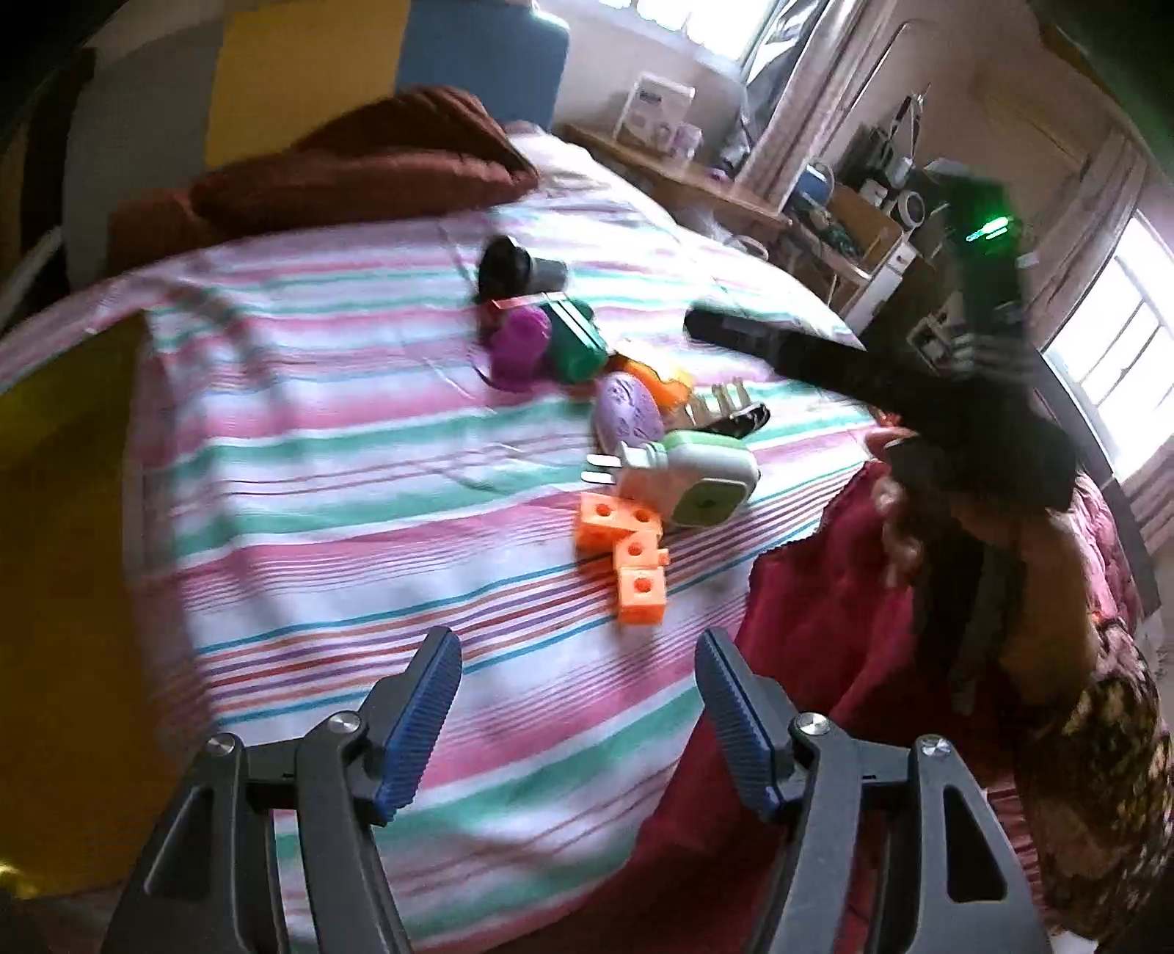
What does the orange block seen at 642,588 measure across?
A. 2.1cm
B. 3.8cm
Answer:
A
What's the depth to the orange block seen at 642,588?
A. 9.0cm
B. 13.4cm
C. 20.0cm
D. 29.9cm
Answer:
C
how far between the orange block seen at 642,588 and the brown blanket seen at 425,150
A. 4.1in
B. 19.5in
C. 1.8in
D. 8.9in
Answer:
B
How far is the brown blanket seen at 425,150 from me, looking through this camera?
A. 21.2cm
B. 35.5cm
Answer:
B
